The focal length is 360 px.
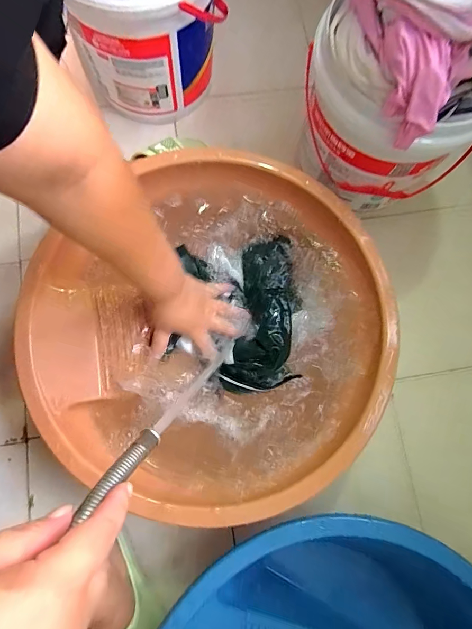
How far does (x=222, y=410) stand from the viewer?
462 mm

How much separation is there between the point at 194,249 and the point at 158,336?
0.142 meters

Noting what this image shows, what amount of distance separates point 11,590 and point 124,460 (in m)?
0.100

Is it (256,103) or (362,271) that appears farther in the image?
(256,103)

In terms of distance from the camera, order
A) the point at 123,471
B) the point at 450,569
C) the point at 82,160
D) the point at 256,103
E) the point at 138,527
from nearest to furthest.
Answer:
the point at 123,471
the point at 82,160
the point at 450,569
the point at 138,527
the point at 256,103

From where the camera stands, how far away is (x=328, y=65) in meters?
0.451

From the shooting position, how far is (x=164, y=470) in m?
0.468

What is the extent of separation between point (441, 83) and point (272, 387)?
0.387 metres

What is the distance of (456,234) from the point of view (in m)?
0.689

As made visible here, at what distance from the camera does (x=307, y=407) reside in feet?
1.577

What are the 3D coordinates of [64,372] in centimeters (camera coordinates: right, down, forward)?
(-27.2, 9.2, 56.7)

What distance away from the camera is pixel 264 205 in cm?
54.6

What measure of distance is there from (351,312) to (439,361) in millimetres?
244

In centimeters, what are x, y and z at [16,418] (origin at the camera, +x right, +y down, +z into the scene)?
(-36.2, 17.2, 58.9)

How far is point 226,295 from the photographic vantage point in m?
0.534

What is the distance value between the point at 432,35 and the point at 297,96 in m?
0.392

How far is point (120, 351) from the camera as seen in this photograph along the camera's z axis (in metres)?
0.488

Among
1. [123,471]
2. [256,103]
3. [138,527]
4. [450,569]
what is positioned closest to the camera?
[123,471]

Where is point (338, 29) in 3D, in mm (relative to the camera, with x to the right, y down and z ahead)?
(121, -336, 421)

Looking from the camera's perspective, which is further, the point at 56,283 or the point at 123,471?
the point at 56,283

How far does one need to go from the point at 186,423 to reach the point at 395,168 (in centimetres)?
45.6

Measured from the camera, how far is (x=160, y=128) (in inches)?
28.00

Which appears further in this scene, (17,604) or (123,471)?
(123,471)
